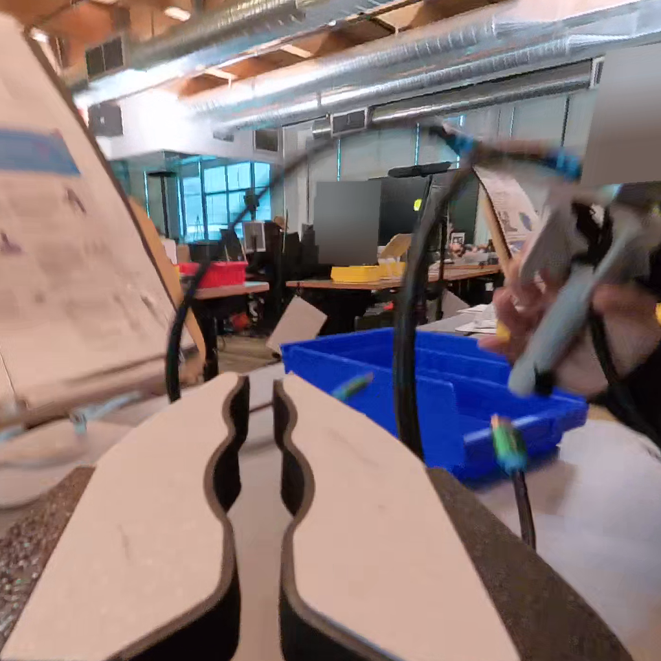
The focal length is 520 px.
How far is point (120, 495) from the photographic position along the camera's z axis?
3.15 inches

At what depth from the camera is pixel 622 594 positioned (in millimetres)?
340

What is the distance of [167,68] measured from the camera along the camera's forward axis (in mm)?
5331

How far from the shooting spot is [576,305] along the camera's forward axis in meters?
0.386

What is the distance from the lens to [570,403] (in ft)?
1.966

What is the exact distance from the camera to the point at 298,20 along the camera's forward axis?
14.668 ft

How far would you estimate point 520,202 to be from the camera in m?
1.536

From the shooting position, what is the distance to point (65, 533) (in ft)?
0.232

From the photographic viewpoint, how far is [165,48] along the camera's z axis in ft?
16.748
